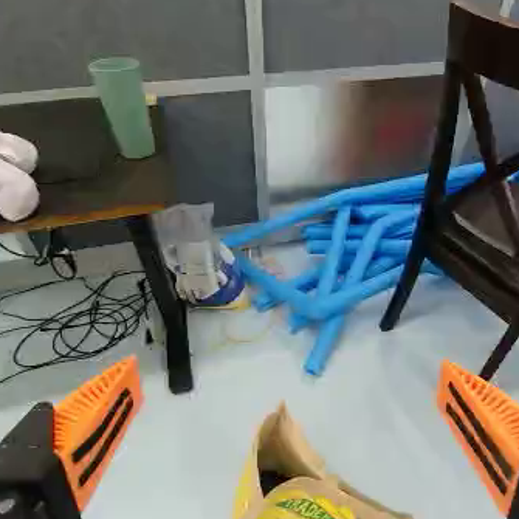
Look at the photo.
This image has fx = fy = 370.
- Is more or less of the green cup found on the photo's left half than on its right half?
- more
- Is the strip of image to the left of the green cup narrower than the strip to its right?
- yes
